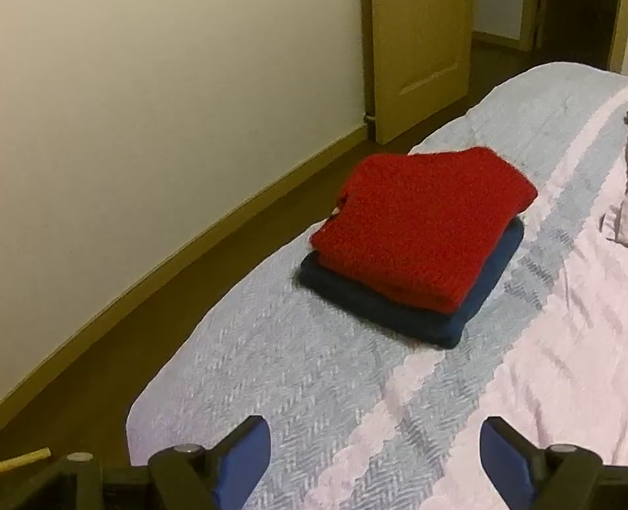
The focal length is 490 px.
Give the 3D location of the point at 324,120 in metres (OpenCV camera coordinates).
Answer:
(0.034, -0.539, 1.943)

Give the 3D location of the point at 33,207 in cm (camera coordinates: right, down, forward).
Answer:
(-74.0, -14.2, 115.3)

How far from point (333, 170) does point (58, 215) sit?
1.140 meters

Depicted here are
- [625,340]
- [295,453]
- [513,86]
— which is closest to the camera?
[295,453]

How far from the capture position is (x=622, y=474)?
76 mm

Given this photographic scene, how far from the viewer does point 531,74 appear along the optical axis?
46.10 inches

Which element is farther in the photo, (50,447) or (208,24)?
(208,24)

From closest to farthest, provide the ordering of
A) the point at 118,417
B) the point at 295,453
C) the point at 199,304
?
the point at 295,453
the point at 118,417
the point at 199,304

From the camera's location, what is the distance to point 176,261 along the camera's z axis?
1606 mm

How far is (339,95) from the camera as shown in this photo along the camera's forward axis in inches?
76.58

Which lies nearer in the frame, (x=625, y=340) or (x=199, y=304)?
(x=625, y=340)

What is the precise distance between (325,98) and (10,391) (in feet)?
4.983

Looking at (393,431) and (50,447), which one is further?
(50,447)

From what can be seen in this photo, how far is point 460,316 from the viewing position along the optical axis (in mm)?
566

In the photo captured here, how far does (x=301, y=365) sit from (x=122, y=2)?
1.101 metres

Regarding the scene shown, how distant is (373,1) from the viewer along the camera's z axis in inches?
67.15

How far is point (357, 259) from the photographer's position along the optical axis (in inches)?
23.62

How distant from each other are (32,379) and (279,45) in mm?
1317

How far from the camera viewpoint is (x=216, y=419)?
1.734ft

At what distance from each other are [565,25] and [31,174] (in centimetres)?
337.3

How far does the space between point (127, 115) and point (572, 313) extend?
1.207m

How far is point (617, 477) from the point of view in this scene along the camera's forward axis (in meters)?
0.076

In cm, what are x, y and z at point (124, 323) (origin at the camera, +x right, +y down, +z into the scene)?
(-60.7, 20.3, 148.9)
